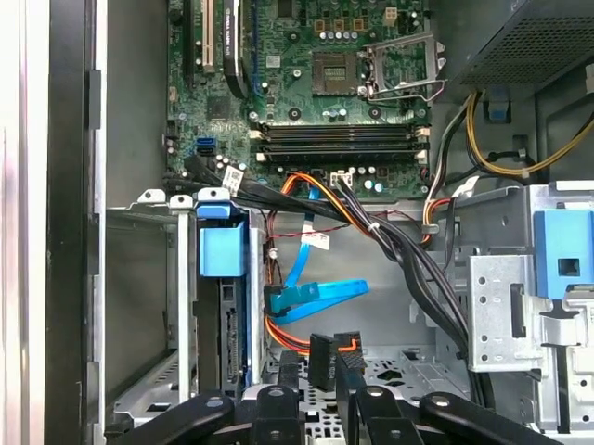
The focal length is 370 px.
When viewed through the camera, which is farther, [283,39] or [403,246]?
[283,39]

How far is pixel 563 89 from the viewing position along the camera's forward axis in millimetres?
312

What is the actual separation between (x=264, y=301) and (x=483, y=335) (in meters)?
0.145

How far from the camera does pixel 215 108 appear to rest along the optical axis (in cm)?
34.5

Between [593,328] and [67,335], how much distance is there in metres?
0.270

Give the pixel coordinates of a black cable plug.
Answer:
(325, 354)

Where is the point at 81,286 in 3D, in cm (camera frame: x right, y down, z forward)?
(-10.7, 3.0, 18.3)

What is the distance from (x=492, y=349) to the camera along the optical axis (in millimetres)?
190

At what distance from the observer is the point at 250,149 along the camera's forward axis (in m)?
0.342

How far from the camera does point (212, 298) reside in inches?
7.97

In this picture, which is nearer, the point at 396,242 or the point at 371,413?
the point at 371,413

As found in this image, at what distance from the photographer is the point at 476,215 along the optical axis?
25.3 centimetres

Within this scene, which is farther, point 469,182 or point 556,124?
point 556,124

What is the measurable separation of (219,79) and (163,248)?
168 mm

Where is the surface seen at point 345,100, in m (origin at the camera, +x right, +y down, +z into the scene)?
(0.048, -0.118, 0.345)

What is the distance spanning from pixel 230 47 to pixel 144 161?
0.363 feet

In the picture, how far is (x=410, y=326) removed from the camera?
13.82 inches

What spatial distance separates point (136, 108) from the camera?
0.277 m
